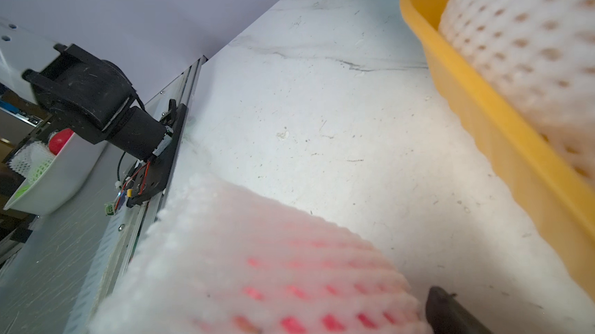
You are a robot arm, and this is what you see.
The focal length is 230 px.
> left or right of the jaws: the yellow tray at (591, 231)
Right
> If I'm looking through this camera, how far away is the yellow tray at (591, 231)?
5.0 centimeters
> In the eye-in-hand camera, how far vertically is the yellow tray at (591, 231) from the gripper's approach line?
5.4 centimeters up
